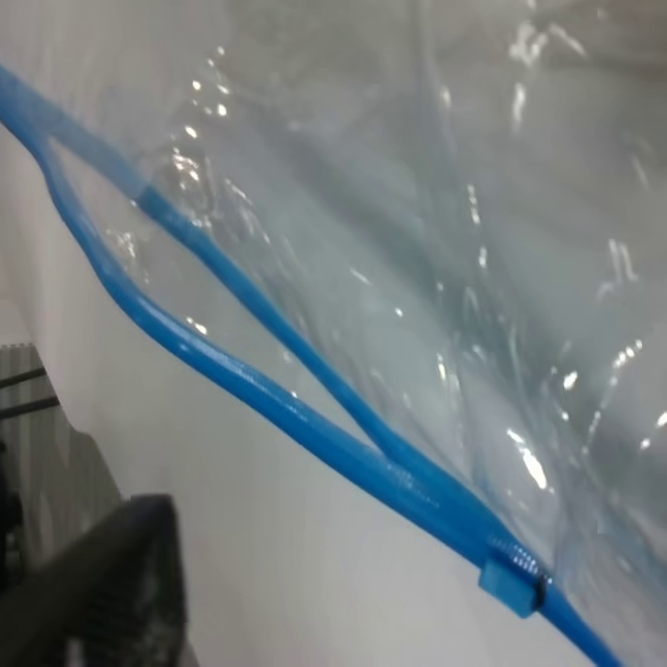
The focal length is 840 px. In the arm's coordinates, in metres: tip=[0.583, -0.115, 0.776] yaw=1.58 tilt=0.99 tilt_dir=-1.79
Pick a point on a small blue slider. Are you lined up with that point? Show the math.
Small blue slider: pixel (510, 585)
Spot straight below the gripper: (655, 477)
Gap right in the image ≈ -0.008 m
Gap up in the image ≈ -0.017 m
Image right, in the arm's axes = (cos(yaw), sin(yaw)) = (cos(1.58), sin(1.58)) = (-0.009, 1.000)
Image up, in the arm's axes = (-sin(yaw), cos(yaw)) = (-1.000, -0.009)
Move = gap right × image right + gap up × image up = -0.008 × (-0.009, 1.000) + (-0.017) × (-1.000, -0.009) = (0.017, -0.008) m
New position = tip + move = (0.583, -0.115) + (0.017, -0.008) = (0.600, -0.123) m
Distance to move = √(0.017² + (-0.008)²) = 0.019 m
Lined up (within 0.02 m)? 0.019 < 0.02, so yes
